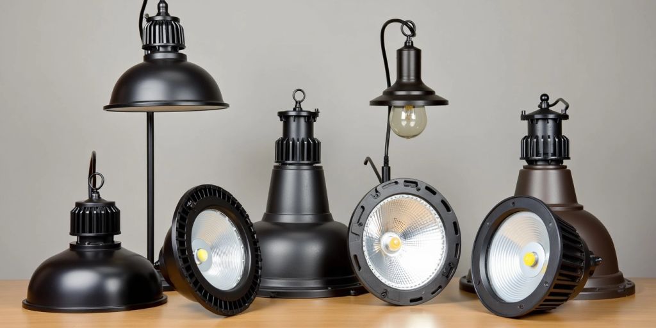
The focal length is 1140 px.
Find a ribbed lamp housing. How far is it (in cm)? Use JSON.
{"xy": [567, 268], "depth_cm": 164.8}
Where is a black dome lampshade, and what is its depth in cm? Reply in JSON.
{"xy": [302, 219], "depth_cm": 189.8}
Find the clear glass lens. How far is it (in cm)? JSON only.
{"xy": [404, 242], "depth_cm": 182.2}
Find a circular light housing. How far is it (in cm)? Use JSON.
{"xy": [212, 251], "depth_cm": 174.6}
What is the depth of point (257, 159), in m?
2.210
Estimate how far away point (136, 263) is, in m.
1.749
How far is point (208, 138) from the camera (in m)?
2.209
